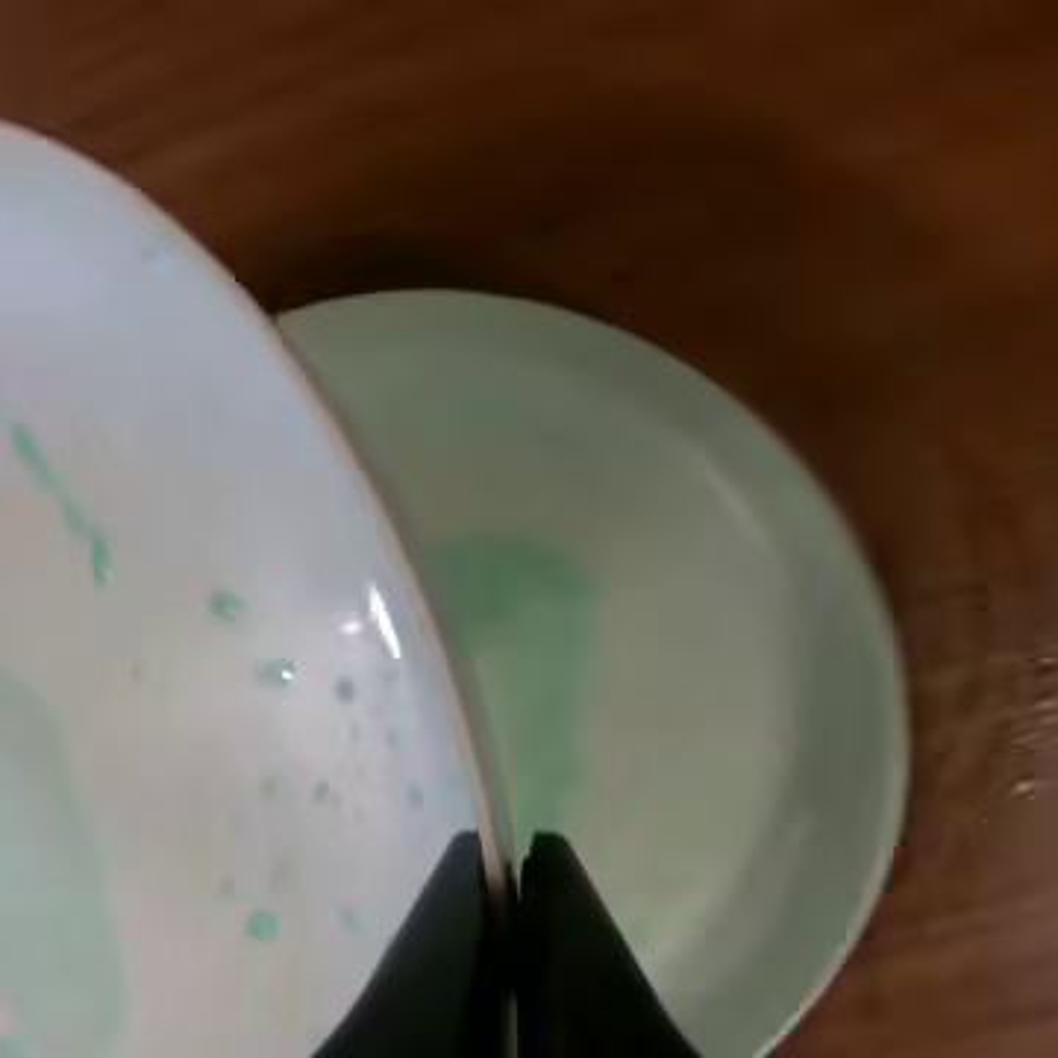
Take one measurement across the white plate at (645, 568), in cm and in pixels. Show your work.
True size ≈ 16.8 cm
Edge pixels: (507, 301), (821, 984)
Size in the image = √((821 − 507)² + (984 − 301)²) = 752 px
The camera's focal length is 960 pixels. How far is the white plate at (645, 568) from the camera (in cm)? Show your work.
Depth = focal length × true size / size in the image = 960 × 16.8 / 752 = 21.4 cm
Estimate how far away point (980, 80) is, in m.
0.195
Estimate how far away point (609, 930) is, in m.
0.071
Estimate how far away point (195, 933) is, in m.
0.112
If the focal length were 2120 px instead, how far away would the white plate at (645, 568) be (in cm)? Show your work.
Depth = focal length × true size / size in the image = 2120 × 16.8 / 752 = 47.4 cm
